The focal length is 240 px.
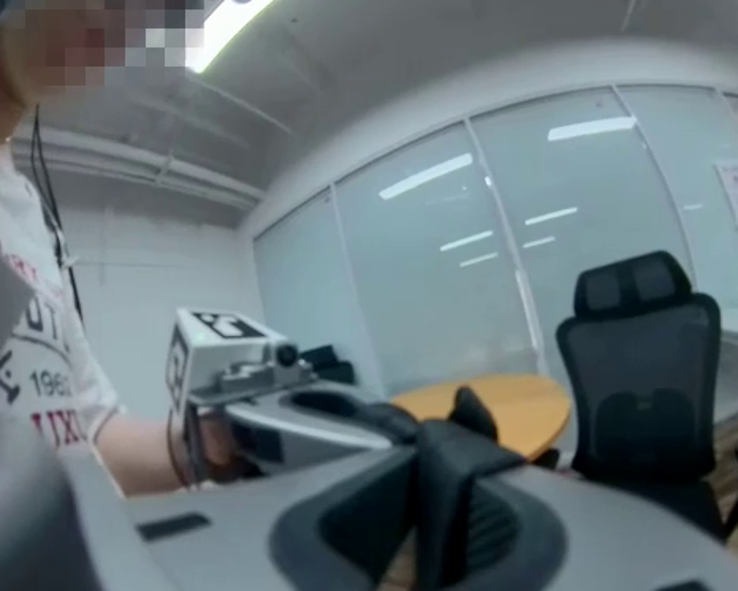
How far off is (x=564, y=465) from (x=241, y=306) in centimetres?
285.5

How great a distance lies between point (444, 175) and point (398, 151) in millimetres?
408

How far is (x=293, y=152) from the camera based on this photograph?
213.2 centimetres

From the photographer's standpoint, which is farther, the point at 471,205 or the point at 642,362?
the point at 471,205

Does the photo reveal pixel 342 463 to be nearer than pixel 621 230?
Yes

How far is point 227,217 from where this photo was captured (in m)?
2.491

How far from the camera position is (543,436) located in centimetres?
43.3

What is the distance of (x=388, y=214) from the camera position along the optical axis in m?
1.591

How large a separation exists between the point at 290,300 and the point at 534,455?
78.07 inches

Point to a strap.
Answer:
(420, 568)

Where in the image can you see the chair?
(646, 387)

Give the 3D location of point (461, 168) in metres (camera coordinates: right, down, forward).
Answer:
(0.538, -0.806, 1.351)

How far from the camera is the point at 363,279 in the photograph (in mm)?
1665

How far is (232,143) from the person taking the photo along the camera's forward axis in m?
2.272

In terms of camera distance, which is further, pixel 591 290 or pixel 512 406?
pixel 512 406

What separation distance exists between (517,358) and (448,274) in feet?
2.076

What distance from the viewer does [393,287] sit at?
1.543 meters

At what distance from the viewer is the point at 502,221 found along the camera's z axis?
3.953 ft

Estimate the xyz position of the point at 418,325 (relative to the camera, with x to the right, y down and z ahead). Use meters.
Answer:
(0.305, 0.183, 1.442)
